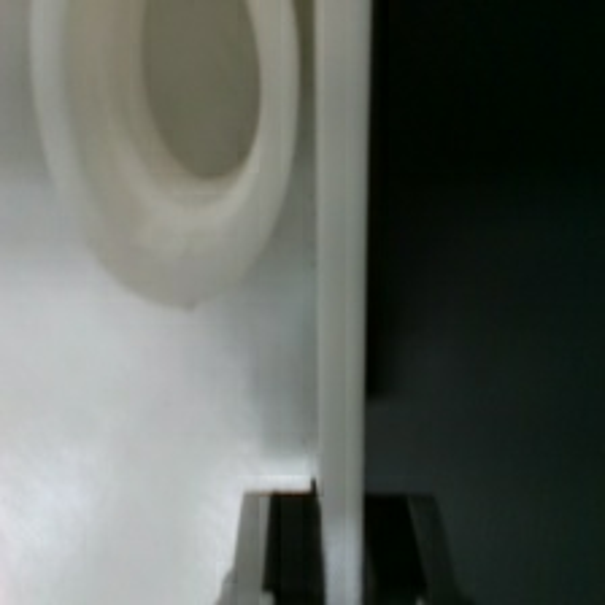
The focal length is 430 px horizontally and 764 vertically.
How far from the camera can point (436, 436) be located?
0.355ft

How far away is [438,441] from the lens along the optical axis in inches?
4.27
